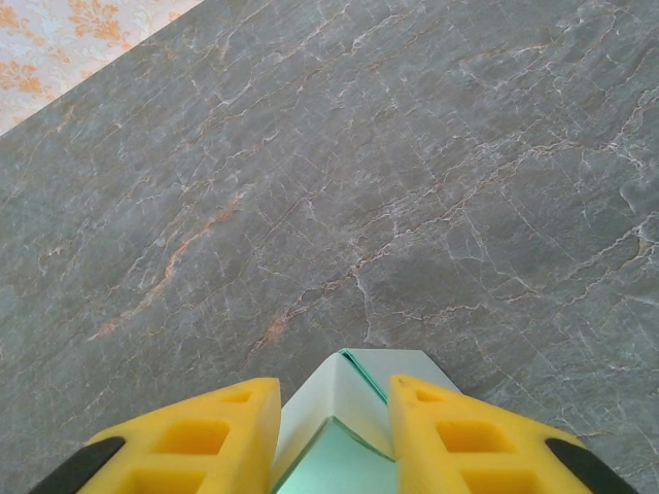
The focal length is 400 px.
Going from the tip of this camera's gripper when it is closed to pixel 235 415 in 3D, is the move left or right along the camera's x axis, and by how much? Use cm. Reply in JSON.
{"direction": "left", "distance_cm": 1.8}

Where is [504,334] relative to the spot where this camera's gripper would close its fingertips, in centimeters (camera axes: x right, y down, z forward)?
(8.1, 0.9, 9.9)

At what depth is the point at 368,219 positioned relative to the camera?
244 millimetres

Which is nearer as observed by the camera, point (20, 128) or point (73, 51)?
point (73, 51)

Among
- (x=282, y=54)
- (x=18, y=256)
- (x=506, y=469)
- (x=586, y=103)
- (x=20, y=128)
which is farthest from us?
(x=20, y=128)

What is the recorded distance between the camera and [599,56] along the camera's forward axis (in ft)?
0.687

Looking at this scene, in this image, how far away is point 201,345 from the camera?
275 millimetres

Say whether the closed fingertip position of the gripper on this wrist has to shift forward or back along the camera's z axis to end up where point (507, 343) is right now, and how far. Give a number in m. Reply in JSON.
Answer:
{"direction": "forward", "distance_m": 0.097}

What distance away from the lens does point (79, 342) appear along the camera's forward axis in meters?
0.336

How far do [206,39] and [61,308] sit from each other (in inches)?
11.13

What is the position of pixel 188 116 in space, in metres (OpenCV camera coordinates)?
(-0.129, -0.113, 0.356)

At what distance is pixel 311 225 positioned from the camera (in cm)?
26.2

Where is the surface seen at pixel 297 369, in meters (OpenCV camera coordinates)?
(-0.022, 0.074, 0.237)

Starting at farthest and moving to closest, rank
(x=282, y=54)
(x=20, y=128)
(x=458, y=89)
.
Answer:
1. (x=20, y=128)
2. (x=282, y=54)
3. (x=458, y=89)

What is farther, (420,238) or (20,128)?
(20,128)

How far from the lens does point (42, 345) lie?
1.175ft

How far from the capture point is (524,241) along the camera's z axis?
0.657ft

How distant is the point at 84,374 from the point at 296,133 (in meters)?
0.255

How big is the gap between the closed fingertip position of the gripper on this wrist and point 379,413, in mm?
16

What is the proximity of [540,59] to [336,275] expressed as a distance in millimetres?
169

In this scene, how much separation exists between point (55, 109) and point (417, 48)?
0.454m

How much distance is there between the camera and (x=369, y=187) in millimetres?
250

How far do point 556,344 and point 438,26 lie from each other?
8.18 inches

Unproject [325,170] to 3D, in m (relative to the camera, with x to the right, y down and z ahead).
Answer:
(-0.005, -0.049, 0.269)

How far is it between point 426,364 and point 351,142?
149 mm

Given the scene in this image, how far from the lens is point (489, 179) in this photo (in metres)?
0.217

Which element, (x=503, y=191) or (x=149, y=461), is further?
(x=503, y=191)
